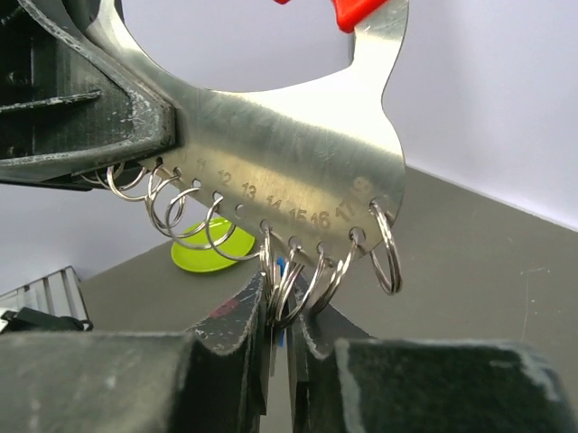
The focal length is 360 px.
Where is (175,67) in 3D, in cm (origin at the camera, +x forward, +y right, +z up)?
(61.1, -19.7, 26.5)

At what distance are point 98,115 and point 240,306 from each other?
0.081 metres

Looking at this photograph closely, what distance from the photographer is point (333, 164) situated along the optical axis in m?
0.107

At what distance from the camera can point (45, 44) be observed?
130 mm

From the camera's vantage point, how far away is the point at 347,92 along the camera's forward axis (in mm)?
104

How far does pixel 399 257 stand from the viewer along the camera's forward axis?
579mm

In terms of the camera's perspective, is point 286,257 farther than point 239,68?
No

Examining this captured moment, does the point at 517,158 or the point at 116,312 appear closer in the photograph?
the point at 116,312

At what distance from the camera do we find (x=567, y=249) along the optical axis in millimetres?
549

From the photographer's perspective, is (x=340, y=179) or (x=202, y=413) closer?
(x=202, y=413)

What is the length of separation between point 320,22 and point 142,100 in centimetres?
73.8

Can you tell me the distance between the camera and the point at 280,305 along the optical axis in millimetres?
101

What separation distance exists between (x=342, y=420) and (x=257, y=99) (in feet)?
0.325

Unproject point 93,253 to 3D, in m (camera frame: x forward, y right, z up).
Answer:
(0.672, -0.374, -0.066)

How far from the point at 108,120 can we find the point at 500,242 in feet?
2.048

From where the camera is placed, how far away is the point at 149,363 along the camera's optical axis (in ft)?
0.105

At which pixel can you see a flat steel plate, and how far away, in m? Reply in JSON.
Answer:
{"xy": [289, 153], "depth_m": 0.110}

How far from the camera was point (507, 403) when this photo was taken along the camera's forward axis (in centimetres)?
3.0
